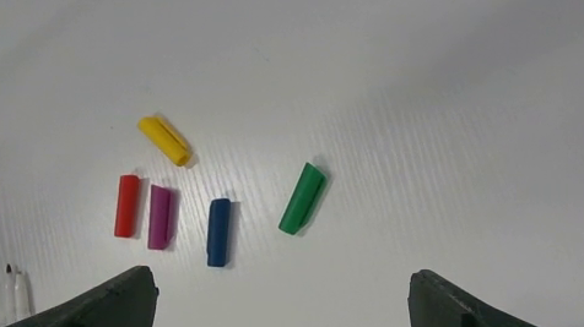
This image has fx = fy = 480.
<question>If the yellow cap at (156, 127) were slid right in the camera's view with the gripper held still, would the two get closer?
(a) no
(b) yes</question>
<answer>(b) yes</answer>
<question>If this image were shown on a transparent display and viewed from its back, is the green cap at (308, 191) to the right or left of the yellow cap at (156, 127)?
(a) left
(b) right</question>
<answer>(a) left</answer>
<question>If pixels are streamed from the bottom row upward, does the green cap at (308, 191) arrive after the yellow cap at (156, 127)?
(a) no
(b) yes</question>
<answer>(a) no</answer>
